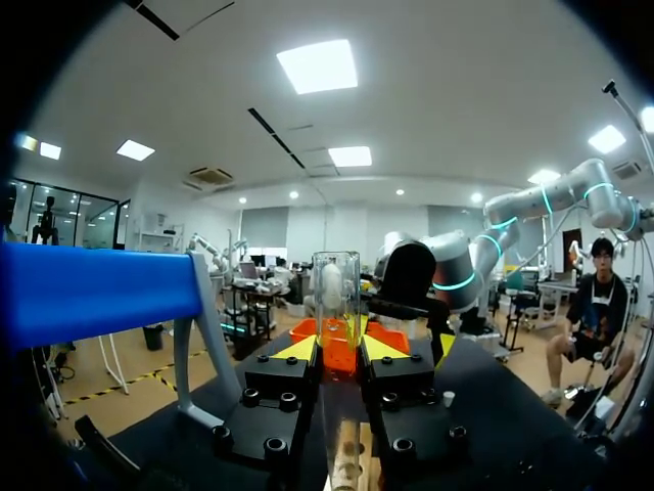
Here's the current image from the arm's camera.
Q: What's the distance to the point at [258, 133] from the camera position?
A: 2.335 m.
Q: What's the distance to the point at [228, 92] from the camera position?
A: 1.473 m.
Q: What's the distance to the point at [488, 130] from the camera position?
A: 1.857 m.
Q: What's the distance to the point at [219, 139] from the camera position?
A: 2.316 m.
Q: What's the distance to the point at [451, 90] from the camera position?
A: 1.412 m.
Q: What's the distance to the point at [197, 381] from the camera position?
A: 1.295 m.
